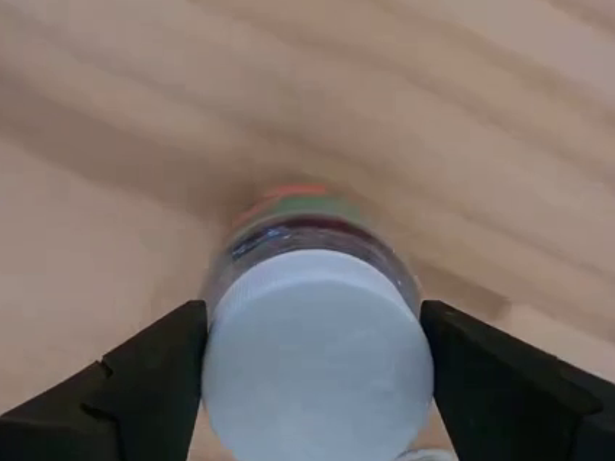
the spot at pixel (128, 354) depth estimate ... 0.074 m
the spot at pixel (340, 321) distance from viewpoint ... 0.097 m
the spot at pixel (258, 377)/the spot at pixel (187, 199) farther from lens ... the spot at pixel (187, 199)
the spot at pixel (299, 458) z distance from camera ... 0.100 m
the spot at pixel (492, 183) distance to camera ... 0.209 m
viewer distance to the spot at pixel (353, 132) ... 0.203 m
